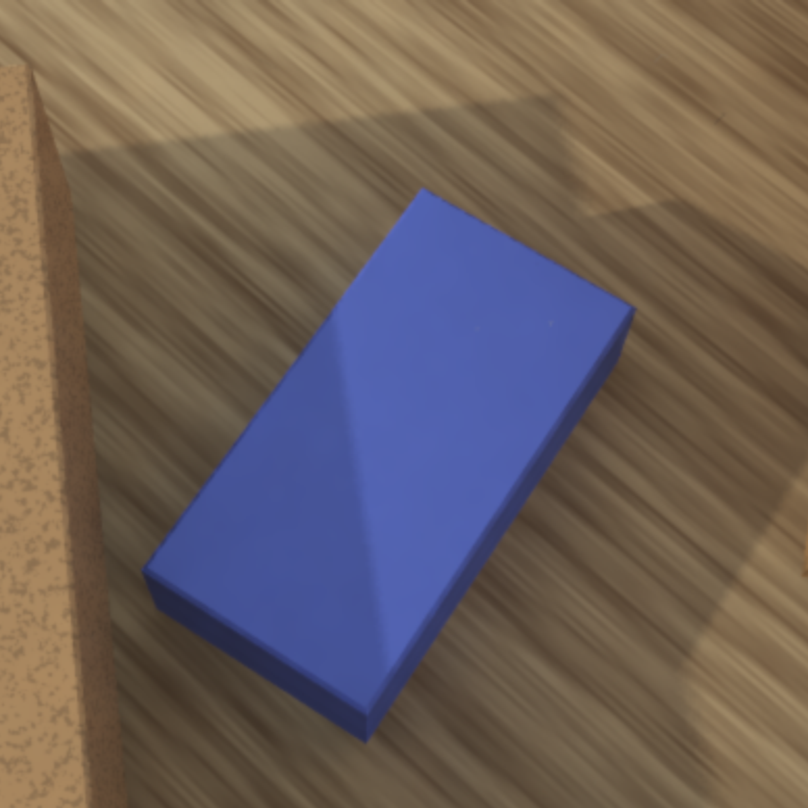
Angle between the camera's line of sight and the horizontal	66 deg
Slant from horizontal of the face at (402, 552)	0 deg
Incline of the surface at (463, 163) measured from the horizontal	0 deg
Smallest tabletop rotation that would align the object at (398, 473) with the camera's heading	29 deg
